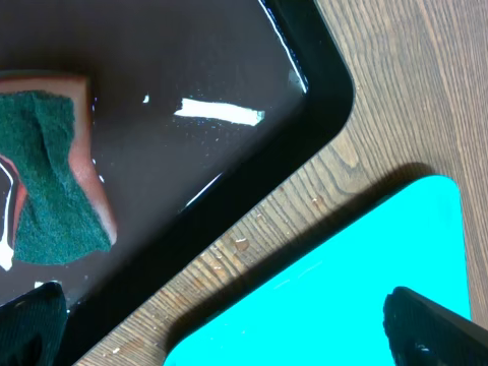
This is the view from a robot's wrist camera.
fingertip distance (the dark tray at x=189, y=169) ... 0.121 metres
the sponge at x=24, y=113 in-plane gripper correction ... left: 0.085 metres, then up: 0.038 metres
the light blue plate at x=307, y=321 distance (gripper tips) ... 0.257 metres
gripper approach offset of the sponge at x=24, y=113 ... 0.067 metres
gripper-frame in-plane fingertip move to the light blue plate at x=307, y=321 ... right: 0.079 metres, then down: 0.187 metres
